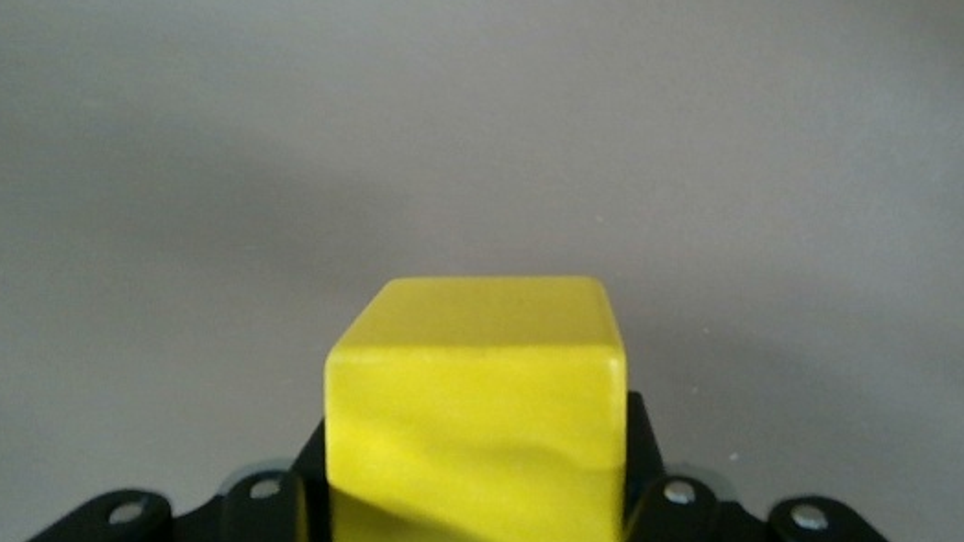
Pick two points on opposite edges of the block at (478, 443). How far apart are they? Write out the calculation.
Physical span ≈ 5.0 cm
Endpoints: (327, 443), (623, 443)
Apparent span = 623 − 327 = 296 px
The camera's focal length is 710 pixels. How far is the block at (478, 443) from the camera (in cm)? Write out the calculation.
Depth = focal length × physical span ÷ apparent span = 710 × 5.0 ÷ 296 = 12.0 cm
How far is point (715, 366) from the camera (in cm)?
30.2
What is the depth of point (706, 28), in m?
0.289
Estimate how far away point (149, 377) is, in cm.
31.1
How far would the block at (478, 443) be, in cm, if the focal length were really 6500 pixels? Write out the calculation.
Depth = focal length × physical span ÷ apparent span = 6500 × 5.0 ÷ 296 = 109.8 cm
